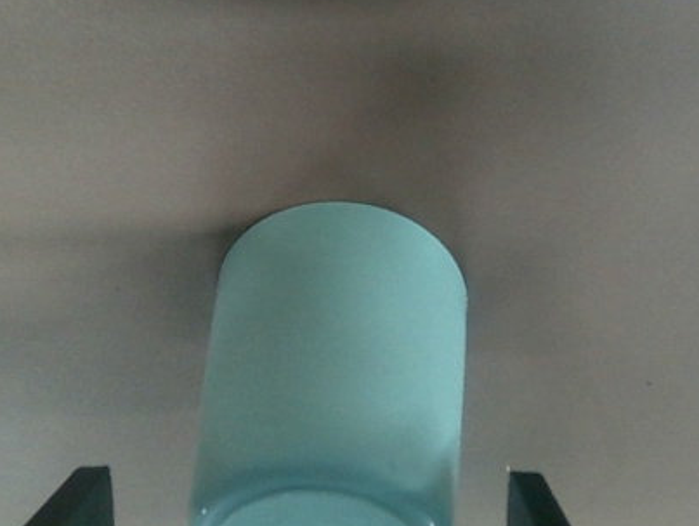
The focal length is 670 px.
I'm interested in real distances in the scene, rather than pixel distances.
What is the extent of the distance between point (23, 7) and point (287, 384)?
0.11 m

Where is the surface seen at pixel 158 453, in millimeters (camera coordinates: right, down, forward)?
(-71, 71, 254)

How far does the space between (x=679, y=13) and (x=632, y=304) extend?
0.287 ft

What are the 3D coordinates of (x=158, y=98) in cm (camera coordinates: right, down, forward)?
(-4.9, -4.3, 17.2)

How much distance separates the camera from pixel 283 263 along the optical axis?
177mm

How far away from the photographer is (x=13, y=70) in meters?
0.17

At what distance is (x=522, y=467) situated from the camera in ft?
0.81

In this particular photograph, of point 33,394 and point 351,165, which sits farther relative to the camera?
point 33,394

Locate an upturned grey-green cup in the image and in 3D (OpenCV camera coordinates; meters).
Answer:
(332, 415), at (-0.003, 0.031, 0.137)

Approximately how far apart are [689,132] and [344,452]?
0.392ft

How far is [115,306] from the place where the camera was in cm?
21.3

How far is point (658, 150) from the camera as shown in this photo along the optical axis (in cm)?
17.4

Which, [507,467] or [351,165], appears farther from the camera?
[507,467]

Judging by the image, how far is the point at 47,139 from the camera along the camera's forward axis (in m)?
0.18

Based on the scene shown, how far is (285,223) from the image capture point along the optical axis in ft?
0.62

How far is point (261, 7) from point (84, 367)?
0.14 meters

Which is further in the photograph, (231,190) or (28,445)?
(28,445)

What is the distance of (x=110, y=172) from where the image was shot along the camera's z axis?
0.19 meters
